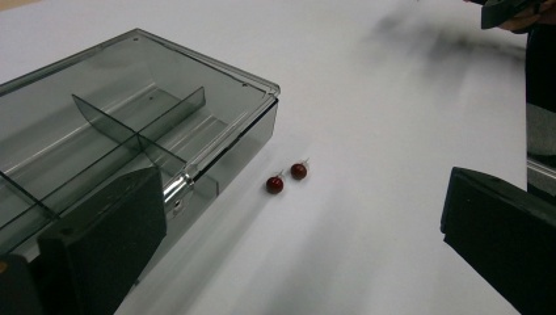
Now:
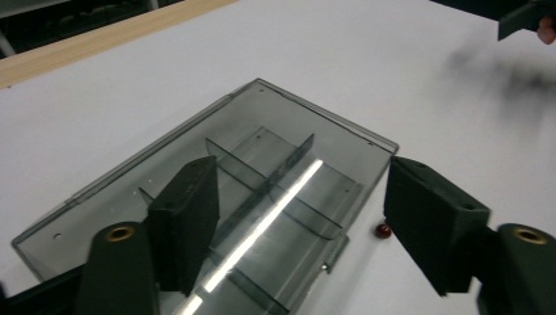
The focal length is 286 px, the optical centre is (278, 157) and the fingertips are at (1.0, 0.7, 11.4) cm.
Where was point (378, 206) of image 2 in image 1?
[275, 163]
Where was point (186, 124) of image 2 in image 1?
[33, 74]
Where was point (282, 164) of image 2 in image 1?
[159, 118]
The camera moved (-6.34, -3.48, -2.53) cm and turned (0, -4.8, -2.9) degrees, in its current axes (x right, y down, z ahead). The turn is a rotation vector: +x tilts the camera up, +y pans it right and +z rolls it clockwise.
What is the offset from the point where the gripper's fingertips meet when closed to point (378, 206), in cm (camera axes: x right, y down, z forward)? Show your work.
In image 1: (275, 163)
Lens distortion: small
Without the rotation = (275, 163) rotated by (0, 4.8, 2.9) degrees = (299, 163)
Shift in x = 299 - 378 = -79 px
Pixels from centre = 299 - 278 = 21 px
Depth = (focal length * move right - pixels from centre * move ahead) / shift = (286 * (-6.34) - 21 * (-2.53)) / (-79) = (-1813.24 - (-53.13)) / (-79) = -1760.11 / (-79) = 22.3 cm
Right of the camera = (x - centre x) * depth / focal length = (378 - 278) * 22.3 / 286 = 7.8 cm
Down from the camera = (y - centre y) * depth / focal length = (206 - 157) * 22.3 / 286 = 3.8 cm
From the fingertips = (right, down, depth) - fingertips = (7.8, 3.8, 22.3) - (1.0, 0.7, 11.4) = (6.8, 3.1, 10.9) cm
Between the fingers? no
